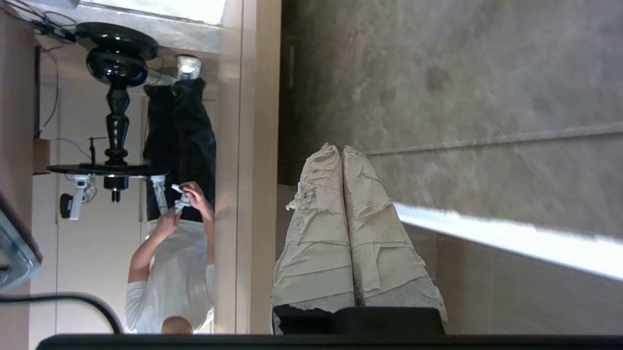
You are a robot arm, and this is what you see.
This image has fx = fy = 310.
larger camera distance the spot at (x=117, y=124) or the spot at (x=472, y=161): The spot at (x=117, y=124)
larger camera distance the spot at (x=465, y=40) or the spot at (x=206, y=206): The spot at (x=206, y=206)
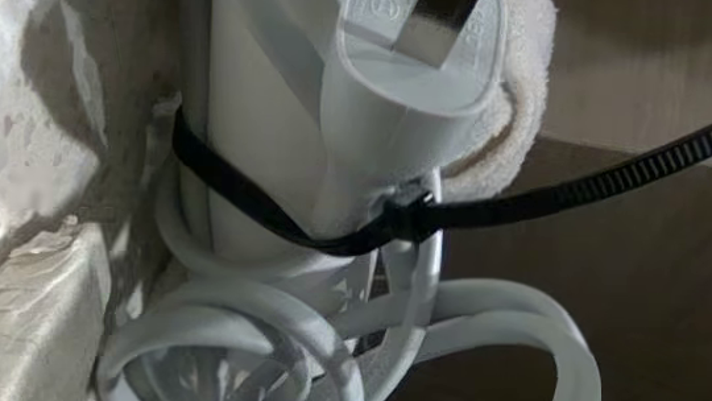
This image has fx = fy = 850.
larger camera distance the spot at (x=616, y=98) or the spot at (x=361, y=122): The spot at (x=616, y=98)
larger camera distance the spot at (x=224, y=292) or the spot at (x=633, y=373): The spot at (x=633, y=373)
